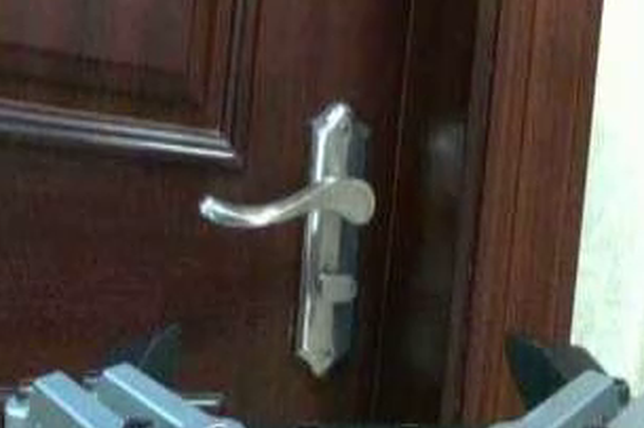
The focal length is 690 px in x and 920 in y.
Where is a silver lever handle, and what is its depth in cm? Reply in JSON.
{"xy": [349, 197], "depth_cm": 45.8}
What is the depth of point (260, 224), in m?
0.438
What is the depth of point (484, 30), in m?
0.441
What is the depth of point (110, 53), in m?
0.459
